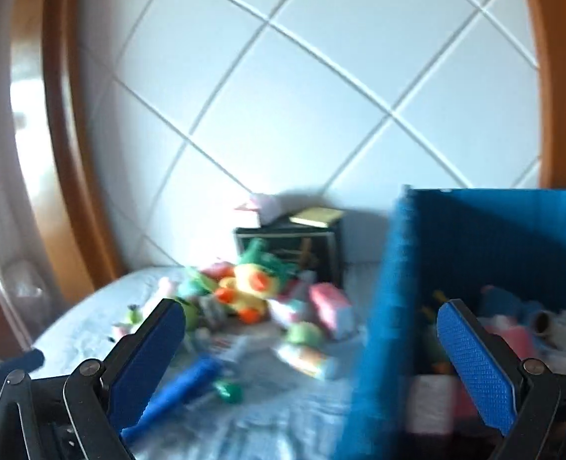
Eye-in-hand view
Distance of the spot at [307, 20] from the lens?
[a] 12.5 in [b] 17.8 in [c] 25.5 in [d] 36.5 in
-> [c]
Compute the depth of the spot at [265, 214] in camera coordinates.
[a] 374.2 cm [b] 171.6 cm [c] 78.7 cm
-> [c]
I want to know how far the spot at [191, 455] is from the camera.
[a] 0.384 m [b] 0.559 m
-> [a]
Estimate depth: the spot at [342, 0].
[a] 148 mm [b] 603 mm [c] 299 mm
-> [b]
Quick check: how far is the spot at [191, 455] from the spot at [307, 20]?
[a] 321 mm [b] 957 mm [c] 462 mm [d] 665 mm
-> [b]
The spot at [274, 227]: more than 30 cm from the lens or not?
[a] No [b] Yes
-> [b]
